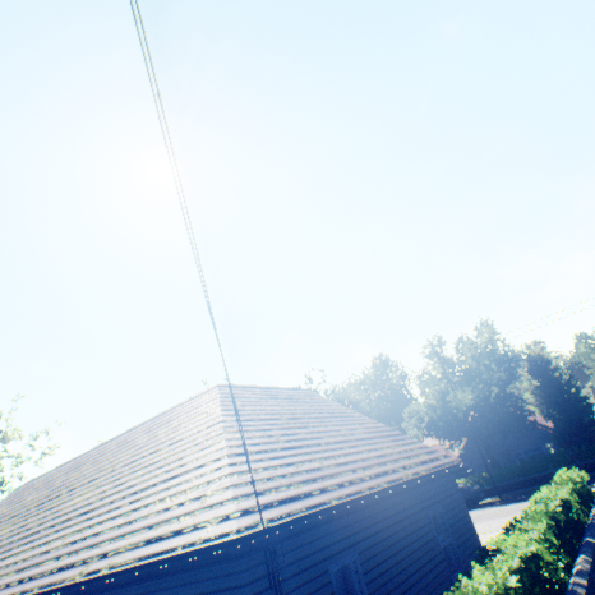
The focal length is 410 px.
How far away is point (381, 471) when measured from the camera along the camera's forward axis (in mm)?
11069

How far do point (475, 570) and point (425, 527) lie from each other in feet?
10.2

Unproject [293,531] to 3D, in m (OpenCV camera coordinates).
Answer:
(-0.07, 3.78, 6.99)

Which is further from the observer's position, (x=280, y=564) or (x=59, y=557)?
(x=59, y=557)

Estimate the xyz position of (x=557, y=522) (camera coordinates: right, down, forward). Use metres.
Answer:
(7.44, 6.45, 12.34)

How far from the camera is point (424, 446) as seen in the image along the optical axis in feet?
50.0

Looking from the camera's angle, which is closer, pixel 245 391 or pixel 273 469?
pixel 273 469

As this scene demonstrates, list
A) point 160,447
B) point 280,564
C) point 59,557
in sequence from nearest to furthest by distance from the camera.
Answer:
1. point 280,564
2. point 59,557
3. point 160,447

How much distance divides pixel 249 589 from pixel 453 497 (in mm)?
9320

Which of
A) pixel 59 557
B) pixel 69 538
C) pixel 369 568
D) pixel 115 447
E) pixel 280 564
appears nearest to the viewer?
pixel 280 564

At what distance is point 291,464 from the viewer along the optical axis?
9.69m

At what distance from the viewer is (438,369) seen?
44.6 m

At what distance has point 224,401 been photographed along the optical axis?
42.5 feet

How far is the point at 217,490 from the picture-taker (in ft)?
26.0

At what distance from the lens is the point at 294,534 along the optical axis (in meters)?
7.06

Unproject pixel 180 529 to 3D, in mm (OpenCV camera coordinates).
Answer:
(-2033, 4039, 7569)

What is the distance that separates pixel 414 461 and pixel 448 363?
31396mm

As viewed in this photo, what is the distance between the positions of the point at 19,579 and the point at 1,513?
410 inches

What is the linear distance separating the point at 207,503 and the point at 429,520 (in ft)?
22.6

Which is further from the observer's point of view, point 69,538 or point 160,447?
point 160,447

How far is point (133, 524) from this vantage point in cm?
901

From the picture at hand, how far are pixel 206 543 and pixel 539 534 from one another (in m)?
8.47

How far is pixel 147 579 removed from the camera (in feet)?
23.3
